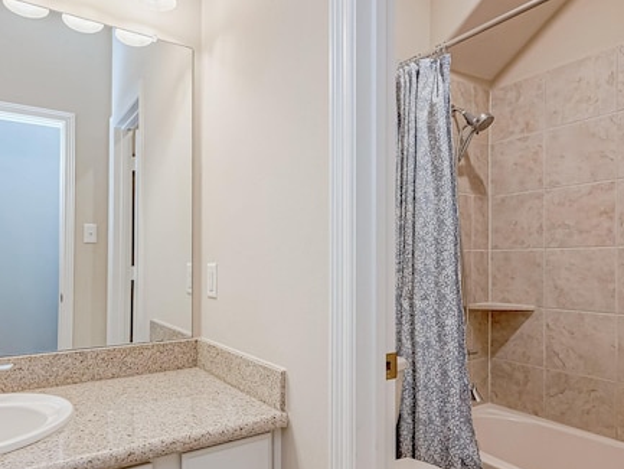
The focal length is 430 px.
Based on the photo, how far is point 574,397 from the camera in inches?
84.0

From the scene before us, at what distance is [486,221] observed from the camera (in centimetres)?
247

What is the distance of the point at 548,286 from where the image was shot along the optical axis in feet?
7.37

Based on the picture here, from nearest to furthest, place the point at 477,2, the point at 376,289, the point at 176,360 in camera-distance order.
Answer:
the point at 376,289
the point at 176,360
the point at 477,2

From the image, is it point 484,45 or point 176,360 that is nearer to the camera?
point 176,360

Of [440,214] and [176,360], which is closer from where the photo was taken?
[176,360]

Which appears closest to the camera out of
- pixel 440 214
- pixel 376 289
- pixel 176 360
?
pixel 376 289

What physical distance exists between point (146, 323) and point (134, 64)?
0.90m

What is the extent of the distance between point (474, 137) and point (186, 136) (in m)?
1.61

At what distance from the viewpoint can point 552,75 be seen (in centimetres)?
228

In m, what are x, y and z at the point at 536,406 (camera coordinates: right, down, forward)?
(1.12, 0.87, 2.25)

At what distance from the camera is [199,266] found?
4.96 feet

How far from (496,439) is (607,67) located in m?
1.80

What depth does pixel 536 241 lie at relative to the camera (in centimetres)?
229

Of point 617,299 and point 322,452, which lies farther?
point 617,299

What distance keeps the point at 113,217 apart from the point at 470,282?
1.82m

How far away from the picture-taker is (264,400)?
1.13 m

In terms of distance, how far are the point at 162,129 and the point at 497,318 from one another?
1.98 m

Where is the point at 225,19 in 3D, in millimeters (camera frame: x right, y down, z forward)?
(-295, -709, 1444)

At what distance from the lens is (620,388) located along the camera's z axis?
2002mm

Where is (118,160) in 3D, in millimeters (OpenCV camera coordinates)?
(-684, -257, 1456)

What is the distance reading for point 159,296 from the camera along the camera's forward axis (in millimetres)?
1470

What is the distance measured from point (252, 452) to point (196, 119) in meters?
1.14
